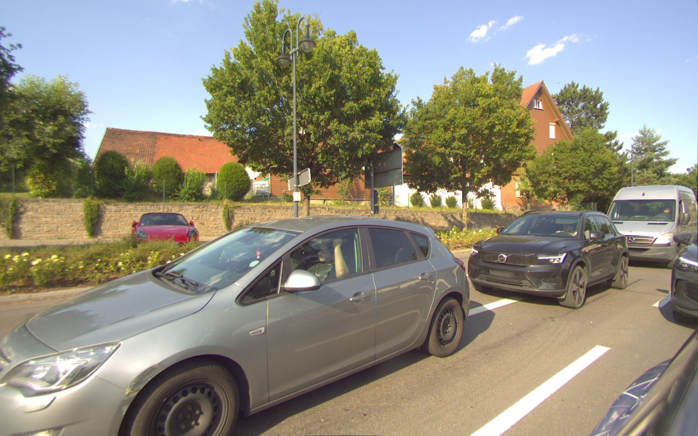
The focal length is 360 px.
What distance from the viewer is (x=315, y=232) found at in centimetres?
300

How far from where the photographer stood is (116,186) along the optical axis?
65.8 ft

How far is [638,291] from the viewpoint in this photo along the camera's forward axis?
23.7 ft

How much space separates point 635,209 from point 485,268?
11914 millimetres

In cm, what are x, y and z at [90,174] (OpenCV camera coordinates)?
(-1398, -210, 1986)

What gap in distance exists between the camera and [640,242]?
10829mm

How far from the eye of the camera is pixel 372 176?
1534 cm

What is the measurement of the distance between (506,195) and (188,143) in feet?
113

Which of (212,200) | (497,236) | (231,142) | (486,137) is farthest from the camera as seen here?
(212,200)

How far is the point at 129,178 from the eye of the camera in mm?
20040

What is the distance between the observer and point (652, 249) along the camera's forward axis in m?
10.6

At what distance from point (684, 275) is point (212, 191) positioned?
23.1m

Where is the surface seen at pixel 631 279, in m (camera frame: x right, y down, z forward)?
(6.89, 1.51, 8.66)

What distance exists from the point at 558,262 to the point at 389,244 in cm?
349

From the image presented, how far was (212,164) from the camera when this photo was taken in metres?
38.3

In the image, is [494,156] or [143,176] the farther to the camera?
[143,176]

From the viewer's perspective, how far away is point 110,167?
65.3 feet

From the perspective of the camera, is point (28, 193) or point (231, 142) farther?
point (28, 193)

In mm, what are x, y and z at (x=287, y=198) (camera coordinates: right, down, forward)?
(-4080, -1052, 25827)

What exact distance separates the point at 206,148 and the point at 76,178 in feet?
74.1

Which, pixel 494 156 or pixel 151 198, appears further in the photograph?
pixel 151 198

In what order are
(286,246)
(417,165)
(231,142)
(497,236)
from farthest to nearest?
1. (417,165)
2. (231,142)
3. (497,236)
4. (286,246)

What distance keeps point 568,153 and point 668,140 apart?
2891 centimetres
